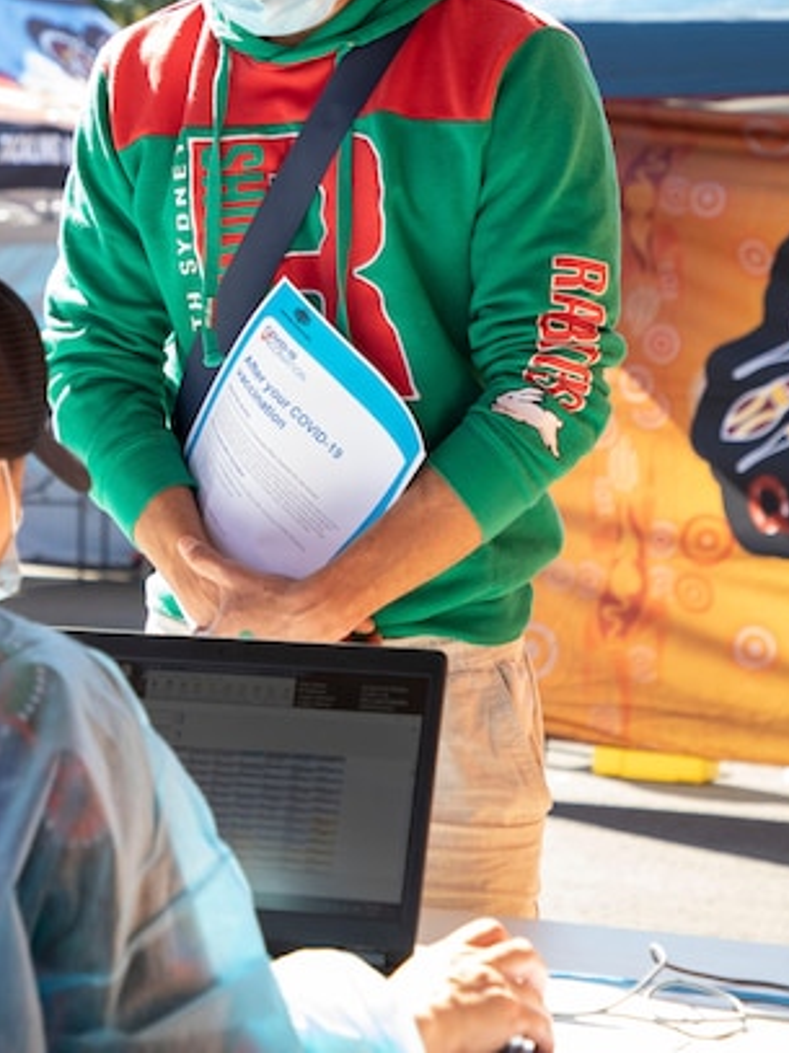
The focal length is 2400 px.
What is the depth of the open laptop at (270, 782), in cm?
207.2
